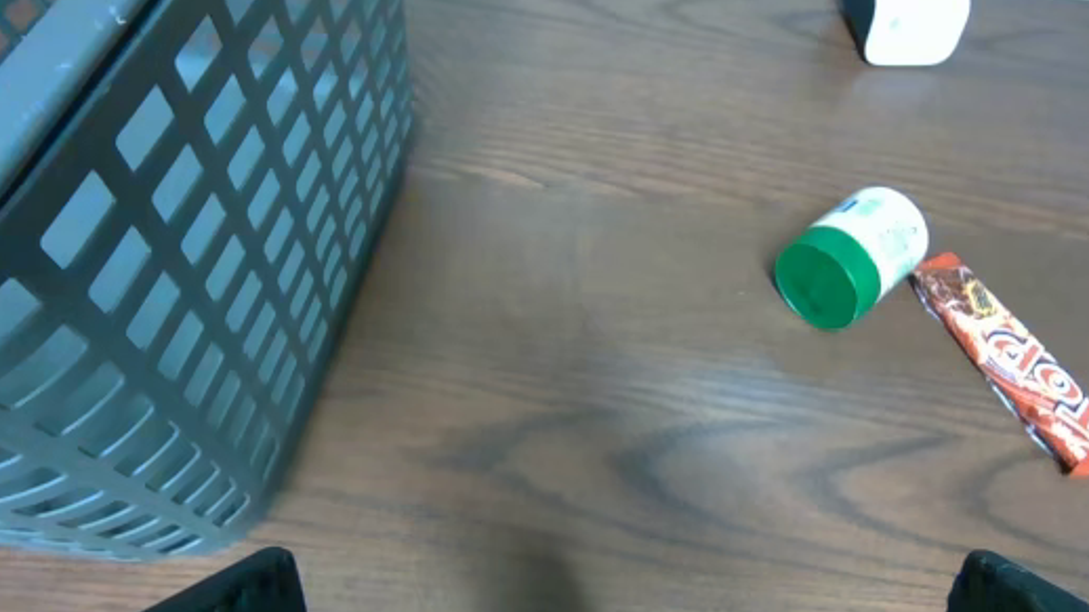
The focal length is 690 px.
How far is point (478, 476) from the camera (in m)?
0.398
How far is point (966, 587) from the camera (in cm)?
9.1
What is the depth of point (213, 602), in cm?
8.1
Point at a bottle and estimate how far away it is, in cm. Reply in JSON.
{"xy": [860, 249], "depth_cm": 42.0}
